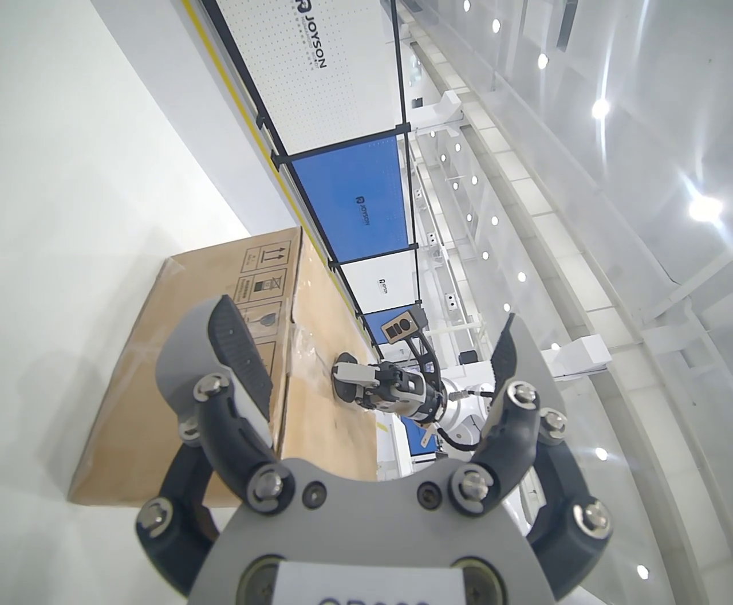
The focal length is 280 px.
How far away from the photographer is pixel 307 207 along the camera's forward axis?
9.113ft

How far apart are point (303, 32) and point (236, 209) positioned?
119.4 centimetres

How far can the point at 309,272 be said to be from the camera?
0.922 feet

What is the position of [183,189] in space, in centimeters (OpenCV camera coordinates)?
(-24.8, -14.8, 34.6)

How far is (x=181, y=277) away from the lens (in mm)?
277

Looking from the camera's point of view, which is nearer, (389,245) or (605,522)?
(605,522)

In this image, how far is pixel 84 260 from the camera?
0.708 feet

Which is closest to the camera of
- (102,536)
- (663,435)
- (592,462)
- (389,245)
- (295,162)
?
(102,536)

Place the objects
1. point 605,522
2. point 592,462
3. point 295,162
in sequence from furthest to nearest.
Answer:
point 592,462 > point 295,162 > point 605,522

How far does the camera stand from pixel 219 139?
1.53 m

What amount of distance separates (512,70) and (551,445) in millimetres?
10818

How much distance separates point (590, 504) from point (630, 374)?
724.5cm

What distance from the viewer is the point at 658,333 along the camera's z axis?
466.5 cm

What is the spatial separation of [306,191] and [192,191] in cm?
248.4

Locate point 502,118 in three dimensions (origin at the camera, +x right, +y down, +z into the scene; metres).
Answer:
(3.616, -5.166, 7.430)

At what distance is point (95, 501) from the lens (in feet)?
0.54

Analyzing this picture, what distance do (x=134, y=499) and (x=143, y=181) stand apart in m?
0.30

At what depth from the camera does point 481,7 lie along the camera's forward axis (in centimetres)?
742.8

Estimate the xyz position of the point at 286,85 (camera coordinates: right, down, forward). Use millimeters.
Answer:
(-612, -1533, 1853)

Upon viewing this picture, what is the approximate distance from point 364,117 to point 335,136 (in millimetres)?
278

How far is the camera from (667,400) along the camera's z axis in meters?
4.72

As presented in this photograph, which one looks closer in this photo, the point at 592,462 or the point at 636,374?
the point at 636,374
